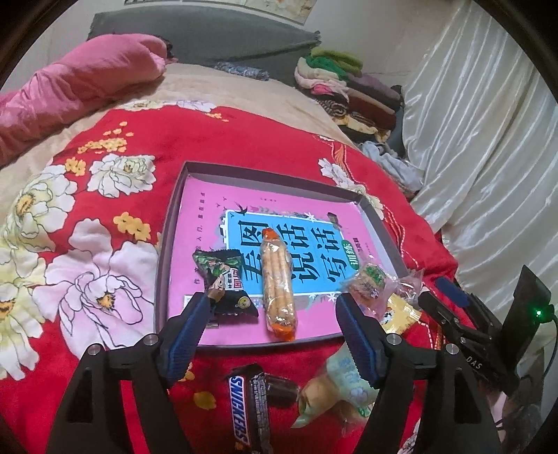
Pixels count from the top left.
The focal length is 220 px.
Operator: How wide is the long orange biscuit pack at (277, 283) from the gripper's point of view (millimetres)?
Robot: 24 millimetres.
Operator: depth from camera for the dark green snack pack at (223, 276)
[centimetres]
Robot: 17.2 centimetres.
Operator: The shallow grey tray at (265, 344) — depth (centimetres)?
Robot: 14.7 centimetres.
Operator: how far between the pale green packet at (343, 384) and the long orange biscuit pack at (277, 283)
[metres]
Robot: 0.102 metres.
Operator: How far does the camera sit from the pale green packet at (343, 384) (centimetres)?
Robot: 13.6 centimetres.
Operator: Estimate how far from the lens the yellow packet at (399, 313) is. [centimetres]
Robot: 17.5 centimetres.
